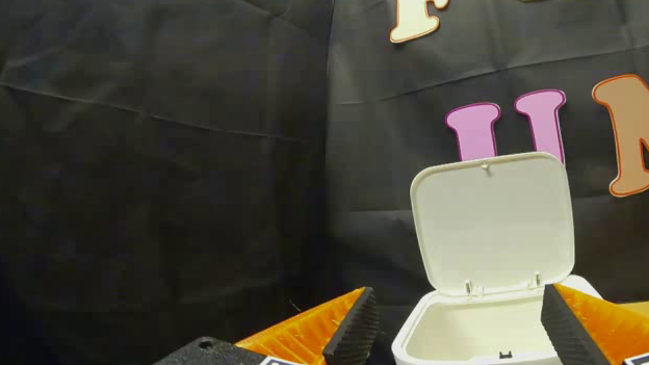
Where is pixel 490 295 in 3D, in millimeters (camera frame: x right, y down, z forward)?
(185, 167, 346)

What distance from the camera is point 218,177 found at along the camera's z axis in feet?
2.397

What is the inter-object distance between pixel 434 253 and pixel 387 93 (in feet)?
2.078

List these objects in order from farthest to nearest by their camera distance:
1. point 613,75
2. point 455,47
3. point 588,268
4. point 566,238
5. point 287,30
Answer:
point 287,30 → point 455,47 → point 588,268 → point 613,75 → point 566,238

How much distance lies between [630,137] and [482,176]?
43.9 cm

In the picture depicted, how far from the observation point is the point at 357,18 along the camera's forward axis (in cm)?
97.9

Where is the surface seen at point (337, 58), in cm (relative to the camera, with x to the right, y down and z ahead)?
(2.2, -45.4, 102.2)

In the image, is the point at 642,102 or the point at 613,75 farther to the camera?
the point at 613,75

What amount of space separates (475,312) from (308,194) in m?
0.637

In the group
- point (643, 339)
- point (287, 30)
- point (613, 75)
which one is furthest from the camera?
point (287, 30)

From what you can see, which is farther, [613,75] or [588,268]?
[588,268]

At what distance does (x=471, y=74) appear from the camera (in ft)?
2.259

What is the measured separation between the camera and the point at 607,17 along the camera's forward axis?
42.9 cm

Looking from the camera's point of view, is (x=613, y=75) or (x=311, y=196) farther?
(x=311, y=196)

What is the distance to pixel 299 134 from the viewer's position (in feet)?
3.028

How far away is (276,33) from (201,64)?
288 mm

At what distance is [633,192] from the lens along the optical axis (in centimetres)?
44.7

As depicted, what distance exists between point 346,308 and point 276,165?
0.734 metres

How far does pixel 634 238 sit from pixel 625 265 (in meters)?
0.081

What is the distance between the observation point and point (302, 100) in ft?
3.076

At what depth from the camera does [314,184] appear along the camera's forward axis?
953 millimetres

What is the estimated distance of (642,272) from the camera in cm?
45.6

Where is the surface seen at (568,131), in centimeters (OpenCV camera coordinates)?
(49.4, -10.9, 53.0)
